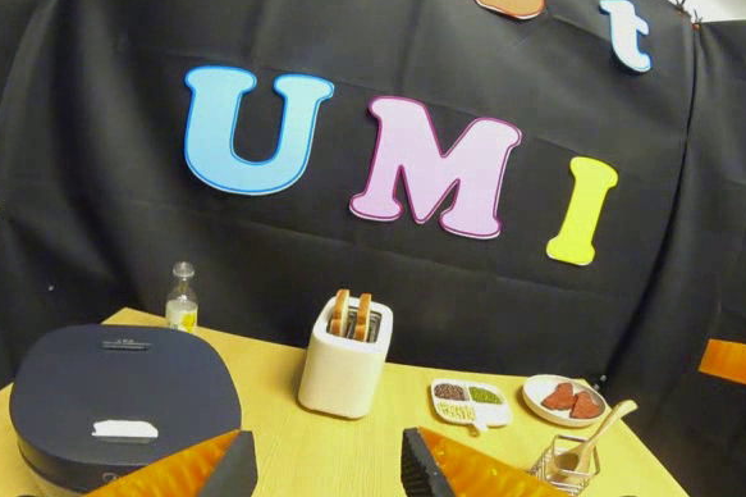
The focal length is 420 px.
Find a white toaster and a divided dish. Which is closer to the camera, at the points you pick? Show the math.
White toaster: pixel (346, 361), depth ≈ 61.2 cm
Divided dish: pixel (468, 404), depth ≈ 70.0 cm
Comparison: 61.2 < 70.0
Answer: white toaster
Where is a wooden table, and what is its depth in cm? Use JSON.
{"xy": [306, 470], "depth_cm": 49.1}
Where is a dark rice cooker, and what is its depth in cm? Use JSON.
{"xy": [123, 404], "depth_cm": 30.8}
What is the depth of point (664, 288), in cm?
87.3
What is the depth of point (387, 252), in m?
0.927
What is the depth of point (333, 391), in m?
0.627
